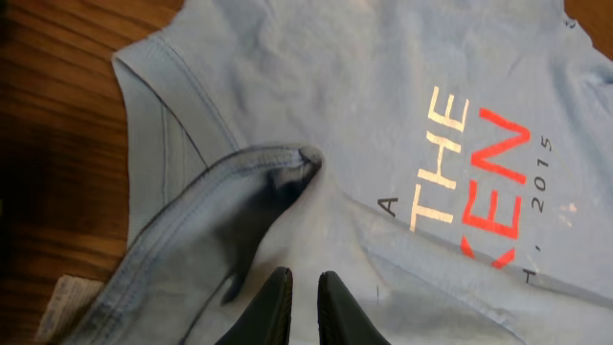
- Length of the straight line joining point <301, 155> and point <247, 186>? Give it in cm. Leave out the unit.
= 3.2
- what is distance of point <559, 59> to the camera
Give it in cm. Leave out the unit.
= 25.3
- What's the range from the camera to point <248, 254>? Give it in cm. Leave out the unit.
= 15.6
